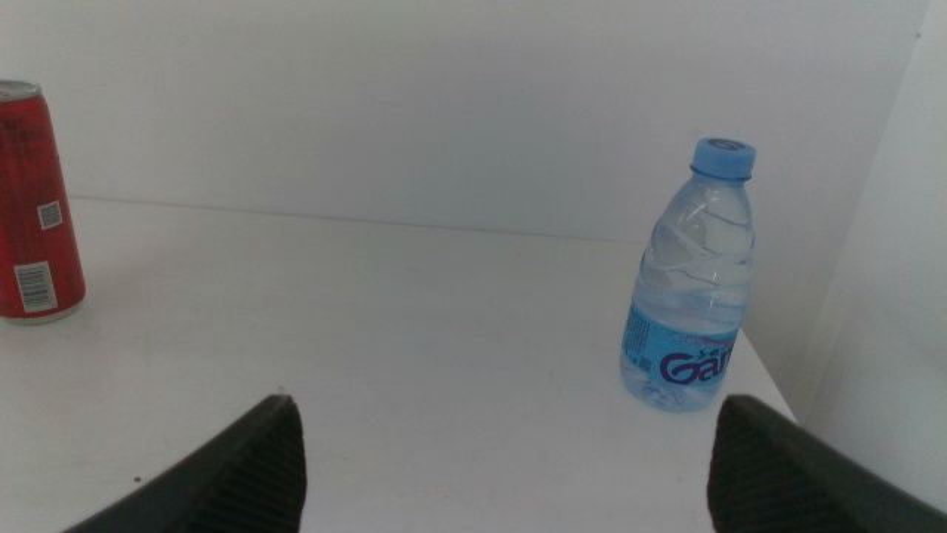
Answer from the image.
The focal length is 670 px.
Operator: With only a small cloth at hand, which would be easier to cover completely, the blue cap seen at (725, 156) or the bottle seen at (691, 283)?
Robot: the blue cap
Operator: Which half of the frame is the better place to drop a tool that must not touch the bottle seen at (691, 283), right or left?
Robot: left
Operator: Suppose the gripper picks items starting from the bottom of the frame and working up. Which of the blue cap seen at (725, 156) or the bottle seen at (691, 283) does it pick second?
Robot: the blue cap
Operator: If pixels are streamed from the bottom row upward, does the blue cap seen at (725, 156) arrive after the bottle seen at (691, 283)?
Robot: yes
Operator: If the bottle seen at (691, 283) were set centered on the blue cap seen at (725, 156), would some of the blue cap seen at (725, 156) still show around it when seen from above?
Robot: no
